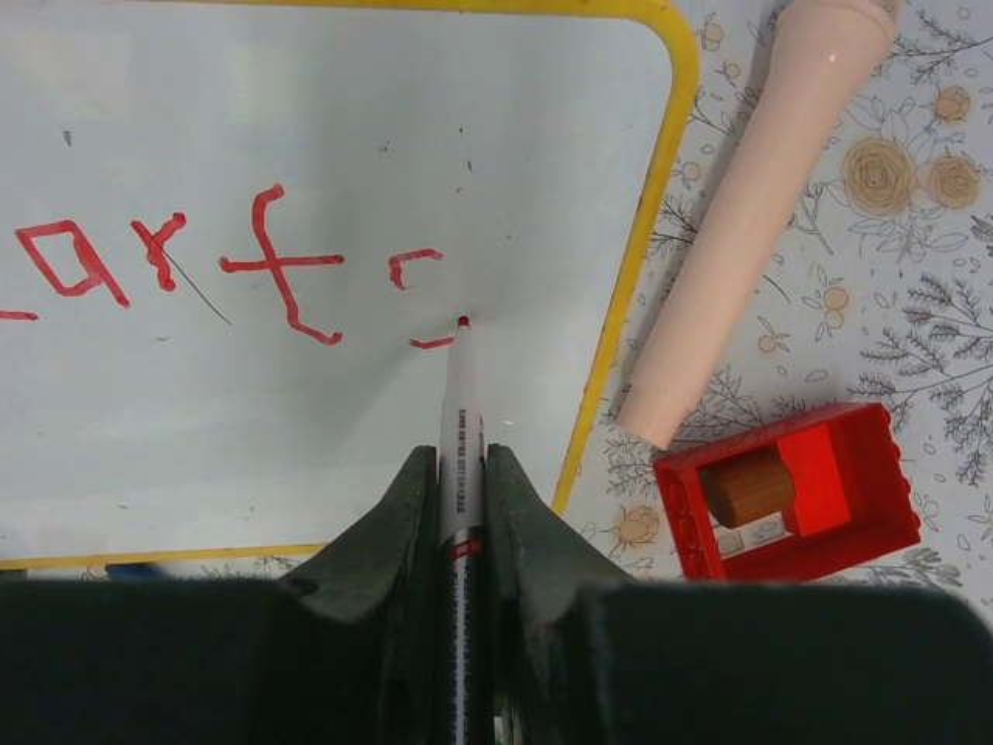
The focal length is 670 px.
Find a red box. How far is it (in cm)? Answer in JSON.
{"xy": [849, 520], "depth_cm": 31.2}
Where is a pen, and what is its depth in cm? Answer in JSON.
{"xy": [461, 699], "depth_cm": 8.5}
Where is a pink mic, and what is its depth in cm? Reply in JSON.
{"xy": [767, 182], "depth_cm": 29.1}
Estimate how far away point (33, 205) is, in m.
0.153
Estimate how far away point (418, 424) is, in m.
0.223
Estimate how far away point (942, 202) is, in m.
0.336
